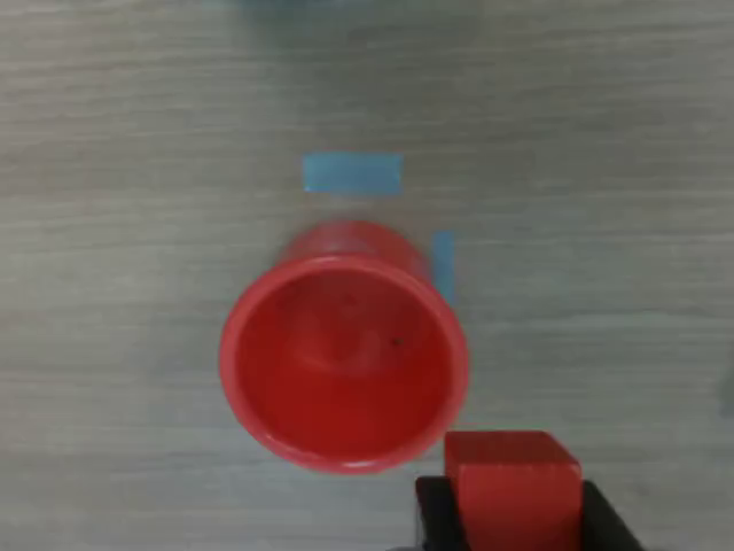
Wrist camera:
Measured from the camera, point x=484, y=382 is 0.35 m away.
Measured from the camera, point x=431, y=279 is 0.32 m away.
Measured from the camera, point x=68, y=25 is 0.30 m away.
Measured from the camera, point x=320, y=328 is 0.34 m away.
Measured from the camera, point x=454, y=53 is 0.30 m away.
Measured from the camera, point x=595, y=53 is 0.29 m away.
